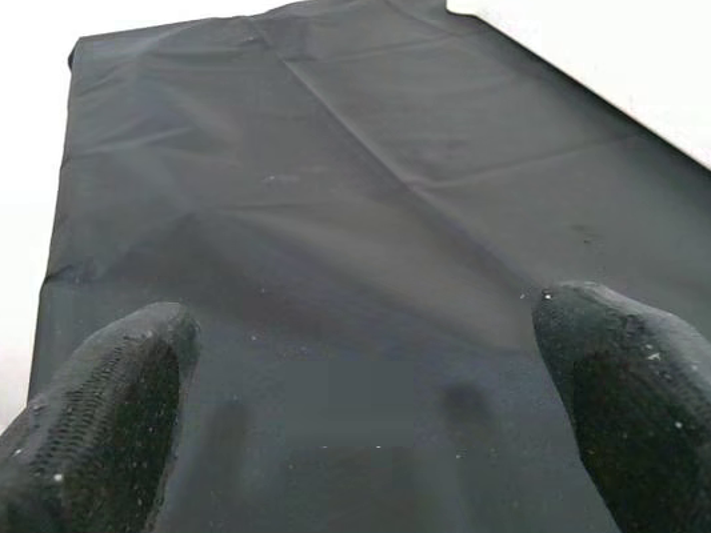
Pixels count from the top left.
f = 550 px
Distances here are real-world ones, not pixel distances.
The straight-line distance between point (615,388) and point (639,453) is 9 millimeters.
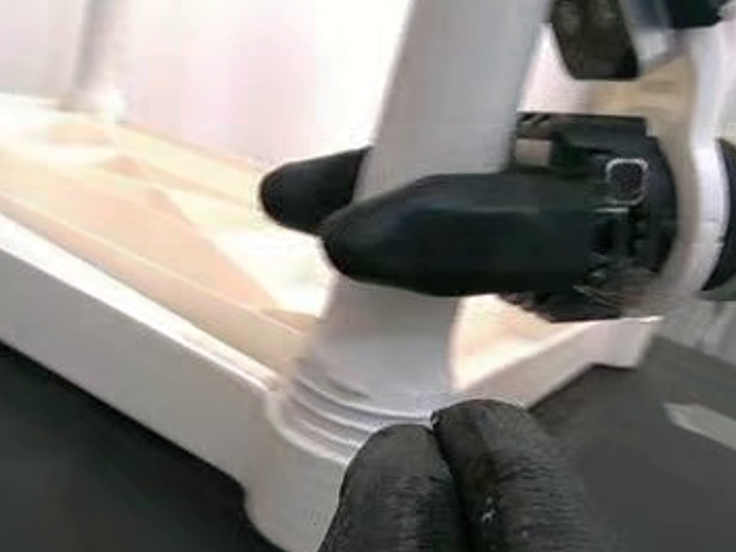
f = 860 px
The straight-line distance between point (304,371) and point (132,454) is 80 millimeters.
